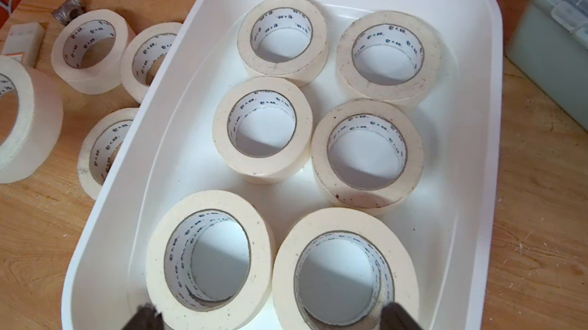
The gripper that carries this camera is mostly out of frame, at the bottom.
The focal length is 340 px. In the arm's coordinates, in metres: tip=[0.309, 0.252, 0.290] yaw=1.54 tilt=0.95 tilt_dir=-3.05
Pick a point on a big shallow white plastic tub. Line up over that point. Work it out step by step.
Big shallow white plastic tub: pixel (470, 159)
Spot straight below the gripper: (310, 319)
Offset right in the picture ≈ 0.153 m
Offset up in the picture ≈ 0.125 m
Picture right, in the arm's axes = (cos(yaw), sin(yaw)) = (cos(1.54), sin(1.54)) = (0.031, 1.000)
Picture up, in the arm's axes = (-sin(yaw), cos(yaw)) = (-1.000, 0.031)
Move = offset right · picture right + offset up · picture up = 0.153 · (0.031, 1.000) + 0.125 · (-1.000, 0.031) = (-0.120, 0.157) m
Goal = tip + move = (0.309, 0.252) + (-0.120, 0.157) = (0.189, 0.409) m
Distance to move = √((-0.120)² + 0.157²) = 0.198 m
Lined up already (within 0.02 m)? 0.198 ≥ 0.02, so no
